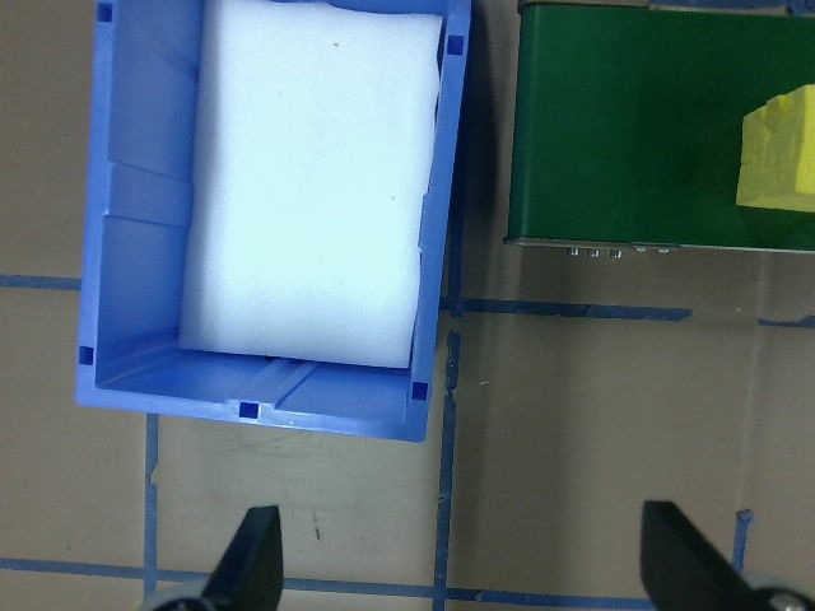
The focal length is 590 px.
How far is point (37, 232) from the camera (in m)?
0.471
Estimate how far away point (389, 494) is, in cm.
47.7
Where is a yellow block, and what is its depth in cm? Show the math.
Pixel: (779, 153)
Edges: (775, 97), (775, 209)
Span in the image = 209 - 97 = 112 px
Real span ≈ 6.4 cm
Distance from the camera = focal length * real span / span in the image = 590 * 6.4 / 112 = 33.7 cm
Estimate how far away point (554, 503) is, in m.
0.473
